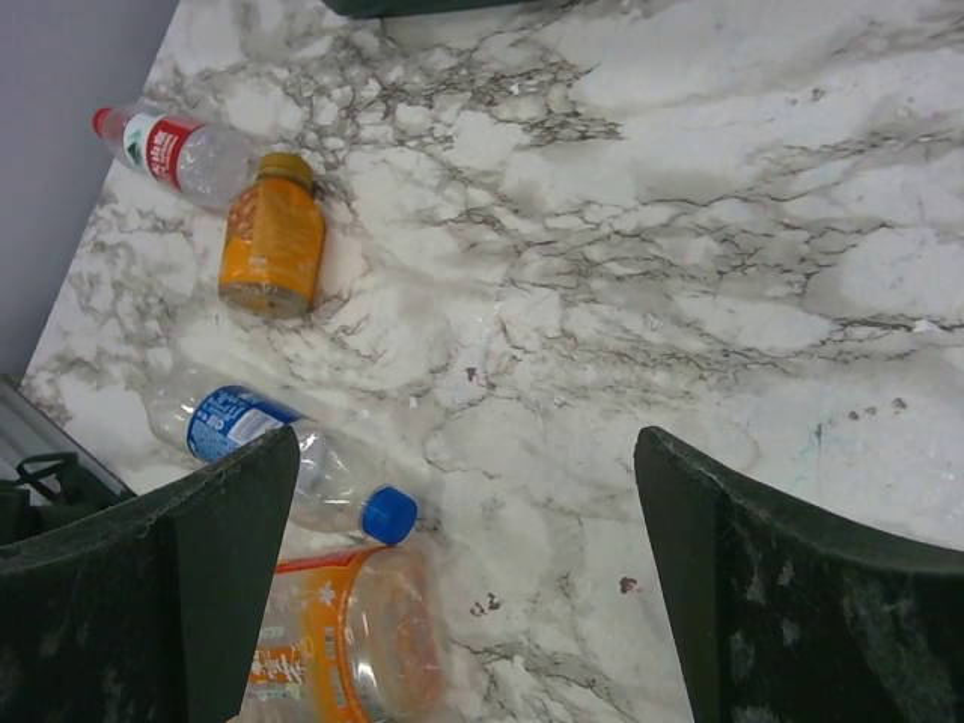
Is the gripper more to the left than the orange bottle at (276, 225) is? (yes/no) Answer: no
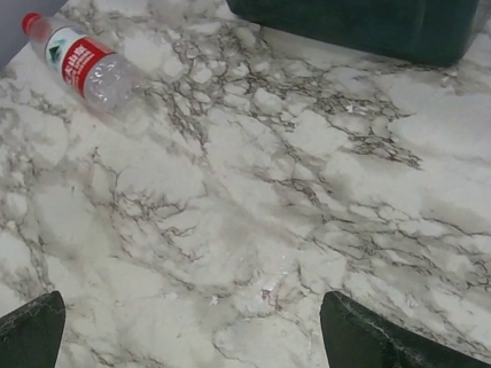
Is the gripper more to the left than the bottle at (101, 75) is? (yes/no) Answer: no
